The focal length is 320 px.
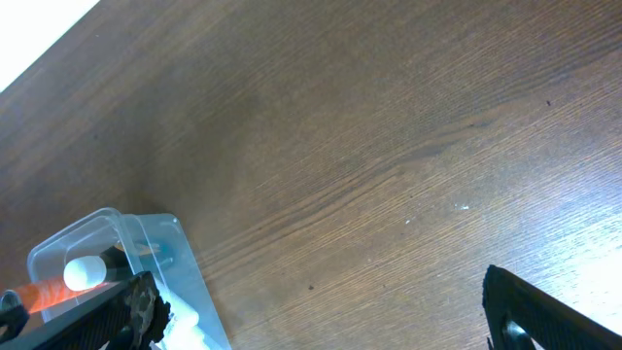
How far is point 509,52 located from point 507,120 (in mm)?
66

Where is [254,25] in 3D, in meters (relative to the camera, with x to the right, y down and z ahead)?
(-0.065, -0.178, 0.376)

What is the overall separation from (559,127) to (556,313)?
29.7 cm

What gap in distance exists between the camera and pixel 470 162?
12.19 inches

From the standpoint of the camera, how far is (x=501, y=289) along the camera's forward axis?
0.079 m

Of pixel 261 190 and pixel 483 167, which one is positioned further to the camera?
pixel 261 190

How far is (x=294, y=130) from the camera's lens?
0.359 meters

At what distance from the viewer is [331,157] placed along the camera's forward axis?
347 millimetres

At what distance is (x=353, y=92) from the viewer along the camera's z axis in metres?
0.342

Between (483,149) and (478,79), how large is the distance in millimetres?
69

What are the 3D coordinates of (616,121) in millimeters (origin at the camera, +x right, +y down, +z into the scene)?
(274, -47, 278)

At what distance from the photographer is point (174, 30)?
40.7 cm

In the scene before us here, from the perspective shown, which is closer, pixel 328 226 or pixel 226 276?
pixel 328 226

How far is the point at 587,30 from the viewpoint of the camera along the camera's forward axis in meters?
0.286

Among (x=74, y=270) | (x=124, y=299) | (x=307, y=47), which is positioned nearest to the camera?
(x=124, y=299)

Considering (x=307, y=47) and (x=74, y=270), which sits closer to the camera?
(x=74, y=270)

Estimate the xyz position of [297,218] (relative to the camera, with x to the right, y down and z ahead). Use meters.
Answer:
(-0.012, 0.050, 0.356)

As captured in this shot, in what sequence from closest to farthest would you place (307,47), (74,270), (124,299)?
(124,299), (74,270), (307,47)

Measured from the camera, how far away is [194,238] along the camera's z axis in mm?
391

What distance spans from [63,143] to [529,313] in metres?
0.565

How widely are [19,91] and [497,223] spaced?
2.211 feet

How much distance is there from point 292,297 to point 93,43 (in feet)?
1.453

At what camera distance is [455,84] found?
31.5cm
